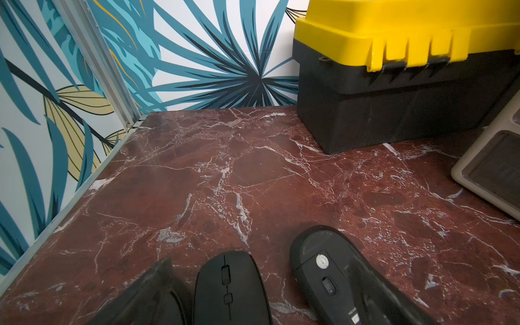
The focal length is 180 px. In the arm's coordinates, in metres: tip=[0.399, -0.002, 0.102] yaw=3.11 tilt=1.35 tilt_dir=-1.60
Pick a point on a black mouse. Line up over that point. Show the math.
Black mouse: pixel (230, 300)
Going straight down, the gripper lands at: (260, 304)
Error right in the image ≈ -0.023 m
Error up in the image ≈ 0.002 m
Image right, in the arm's axes = (cos(yaw), sin(yaw)) = (cos(3.11), sin(3.11)) = (-1.000, 0.032)
Image up, in the arm's axes = (-sin(yaw), cos(yaw)) = (-0.032, -1.000)
Move = error right * image right + error up * image up = -0.023 * (-1.000, 0.032) + 0.002 * (-0.032, -1.000) = (0.023, -0.003) m
Goal = tip + move = (0.399, -0.002) + (0.023, -0.003) = (0.422, -0.005) m
Length of the move = sqrt(0.023^2 + (-0.003)^2) = 0.023 m
Lined up to begin with (within 0.02 m)? 0.023 >= 0.02, so no
